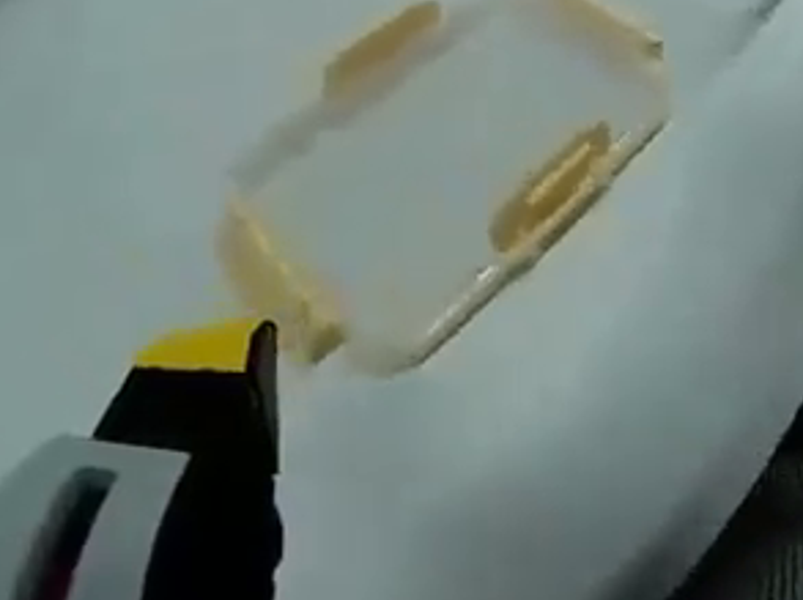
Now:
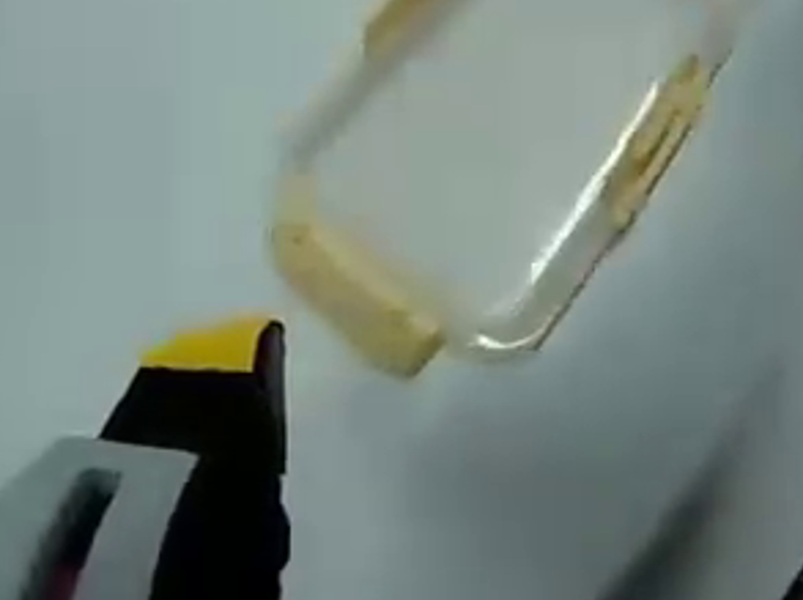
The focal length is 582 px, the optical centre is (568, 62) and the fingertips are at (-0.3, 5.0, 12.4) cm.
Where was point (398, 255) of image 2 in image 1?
[320, 262]
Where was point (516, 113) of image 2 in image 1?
[446, 160]
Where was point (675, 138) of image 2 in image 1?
[586, 193]
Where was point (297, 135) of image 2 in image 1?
[256, 158]
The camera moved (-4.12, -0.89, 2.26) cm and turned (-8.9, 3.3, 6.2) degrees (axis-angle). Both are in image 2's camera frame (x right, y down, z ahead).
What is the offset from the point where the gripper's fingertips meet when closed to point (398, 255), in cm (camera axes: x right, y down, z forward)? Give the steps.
Match in image 1: (320, 262)
Lens distortion: too large to triangulate
Estimated depth ~ 17.5 cm
Right of the camera ~ -5.5 cm
Down from the camera ~ 6.2 cm
Offset = (right, down, depth) - fingertips = (-5.5, 6.2, 17.5) - (-0.3, 5.0, 12.4) = (-5.2, 1.2, 5.1) cm
If I closed now, would that point be between the fingertips? no
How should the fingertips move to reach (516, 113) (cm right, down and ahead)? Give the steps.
Match in image 1: (446, 160)
Lens distortion: small
With the camera's turn undone = (446, 160) rotated by (8.9, -3.3, -6.2) degrees = (419, 84)
Parallax in x = 419 - 516 = -97 px
Pixels from centre = 419 - 568 = -149 px
Depth = (focal length * move right - pixels from centre * move ahead) / parallax = (582 * (-4.12) - (-149) * 2.26) / (-97) = (-2397.84 - (-336.74)) / (-97) = -2061.1 / (-97) = 21.2 cm
Right of the camera = (x - centre x) * depth / focal length = (516 - 568) * 21.2 / 582 = -1.9 cm
Down from the camera = (y - centre y) * depth / focal length = (113 - 62) * 21.2 / 582 = 1.9 cm
Offset = (right, down, depth) - fingertips = (-1.9, 1.9, 21.2) - (-0.3, 5.0, 12.4) = (-1.6, -3.1, 8.8) cm
If I closed now, would that point be between the fingertips? no
